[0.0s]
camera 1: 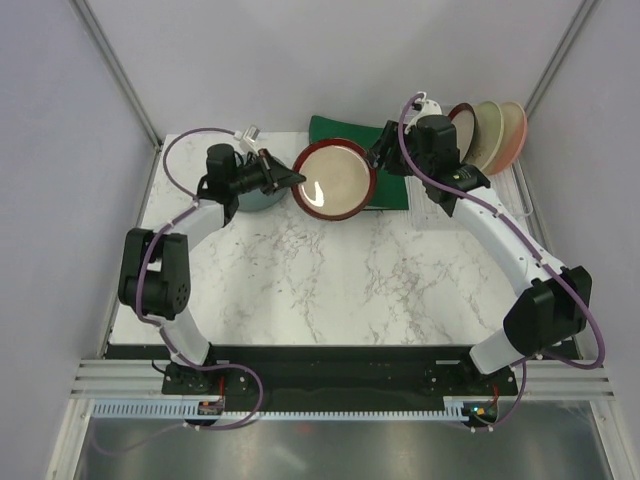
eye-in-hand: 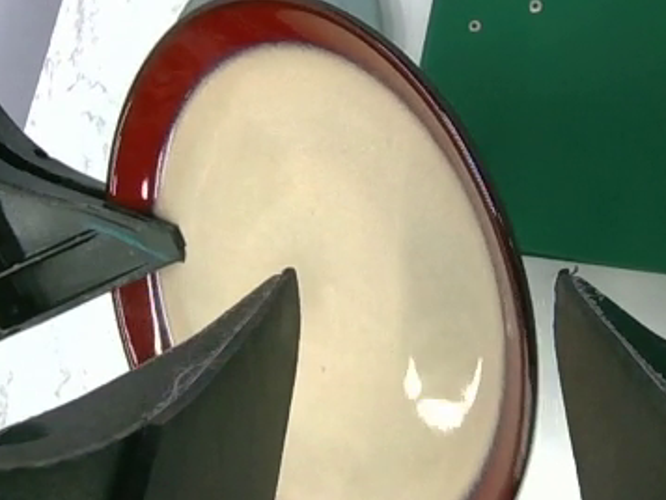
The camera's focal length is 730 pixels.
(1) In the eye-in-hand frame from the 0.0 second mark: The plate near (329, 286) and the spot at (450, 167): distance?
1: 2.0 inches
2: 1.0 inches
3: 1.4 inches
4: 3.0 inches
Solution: 4
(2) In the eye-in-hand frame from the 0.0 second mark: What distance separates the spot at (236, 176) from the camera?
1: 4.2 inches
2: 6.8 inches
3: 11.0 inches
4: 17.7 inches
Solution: 3
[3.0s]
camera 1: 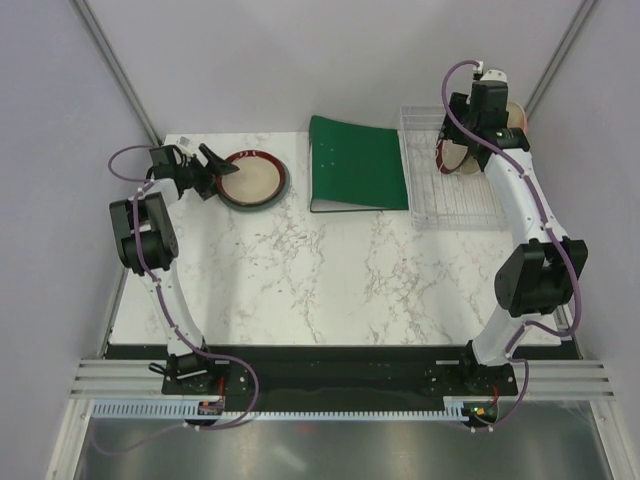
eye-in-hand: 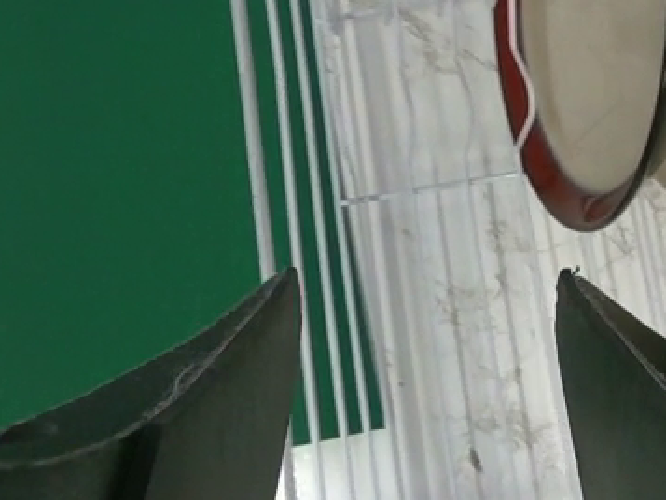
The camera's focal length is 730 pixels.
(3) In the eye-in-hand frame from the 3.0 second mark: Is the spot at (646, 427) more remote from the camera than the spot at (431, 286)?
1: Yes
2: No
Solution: 2
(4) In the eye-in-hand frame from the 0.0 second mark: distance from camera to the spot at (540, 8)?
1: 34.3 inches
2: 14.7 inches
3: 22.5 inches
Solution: 2
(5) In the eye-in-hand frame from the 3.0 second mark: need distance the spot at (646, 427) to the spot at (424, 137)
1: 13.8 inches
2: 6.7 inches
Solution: 1
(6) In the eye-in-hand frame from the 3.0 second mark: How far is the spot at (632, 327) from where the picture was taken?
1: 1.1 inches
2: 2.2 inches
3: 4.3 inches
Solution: 3
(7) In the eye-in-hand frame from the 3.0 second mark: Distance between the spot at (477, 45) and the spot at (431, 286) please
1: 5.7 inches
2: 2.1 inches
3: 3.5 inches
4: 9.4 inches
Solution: 1
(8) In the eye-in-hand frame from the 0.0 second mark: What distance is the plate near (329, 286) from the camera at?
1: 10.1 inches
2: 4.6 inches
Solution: 1
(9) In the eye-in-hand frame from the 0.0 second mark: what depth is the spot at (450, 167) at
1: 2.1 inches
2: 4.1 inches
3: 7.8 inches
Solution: 3
